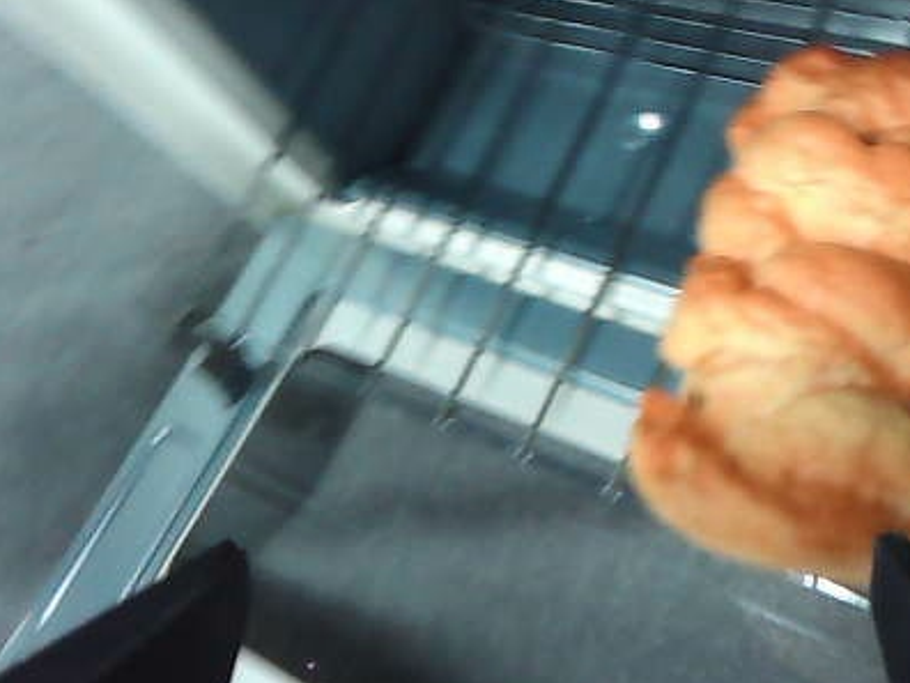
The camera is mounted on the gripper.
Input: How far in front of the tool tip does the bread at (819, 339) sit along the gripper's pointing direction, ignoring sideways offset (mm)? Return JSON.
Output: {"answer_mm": 63}
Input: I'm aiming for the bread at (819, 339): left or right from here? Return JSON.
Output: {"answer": "right"}
